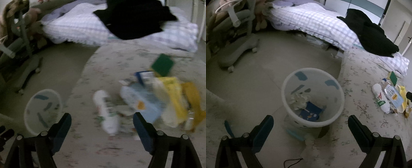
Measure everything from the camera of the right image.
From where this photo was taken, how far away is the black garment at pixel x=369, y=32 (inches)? Roughly 15.7 in from the viewpoint.
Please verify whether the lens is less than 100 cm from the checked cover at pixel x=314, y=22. yes
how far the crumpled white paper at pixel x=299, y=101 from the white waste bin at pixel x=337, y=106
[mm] ~157 mm
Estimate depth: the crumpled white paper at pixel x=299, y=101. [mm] It's 344 mm away.
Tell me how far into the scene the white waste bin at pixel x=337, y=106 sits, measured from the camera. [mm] It's about 242 mm away.
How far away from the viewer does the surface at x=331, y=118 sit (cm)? 20.0 cm.
